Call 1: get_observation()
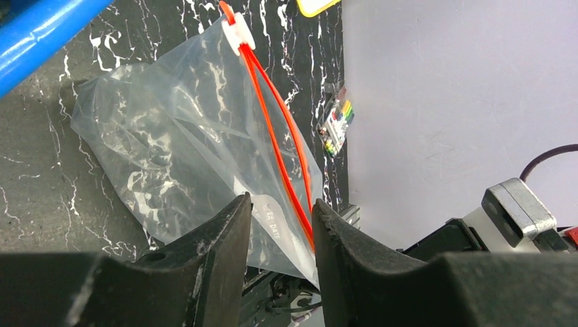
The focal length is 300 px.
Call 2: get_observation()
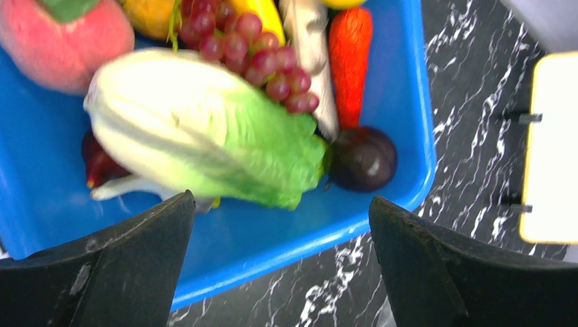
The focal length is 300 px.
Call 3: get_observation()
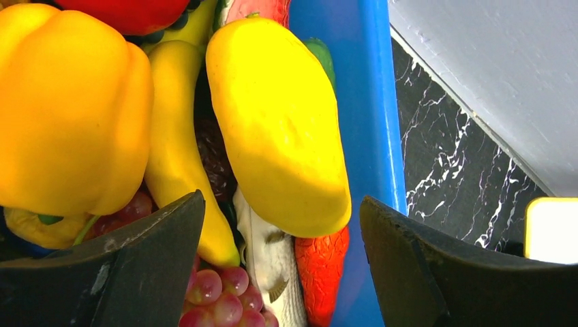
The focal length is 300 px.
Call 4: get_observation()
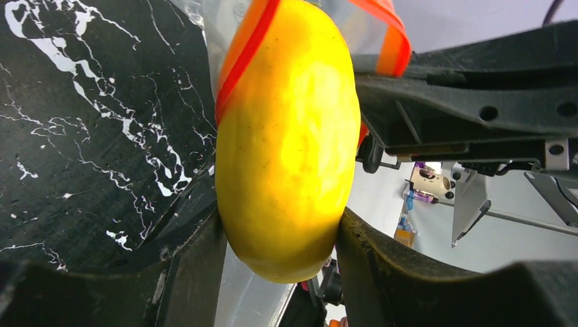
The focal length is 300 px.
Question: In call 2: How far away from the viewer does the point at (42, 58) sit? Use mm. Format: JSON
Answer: {"answer_mm": 163}

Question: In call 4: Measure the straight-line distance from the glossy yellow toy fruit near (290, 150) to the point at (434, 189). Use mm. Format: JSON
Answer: {"answer_mm": 3024}

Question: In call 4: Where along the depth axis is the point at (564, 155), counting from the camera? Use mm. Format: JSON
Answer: {"answer_mm": 154}

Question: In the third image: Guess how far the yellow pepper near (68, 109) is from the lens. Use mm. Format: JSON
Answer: {"answer_mm": 104}

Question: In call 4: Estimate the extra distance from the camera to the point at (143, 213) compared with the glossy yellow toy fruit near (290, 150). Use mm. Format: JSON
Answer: {"answer_mm": 199}

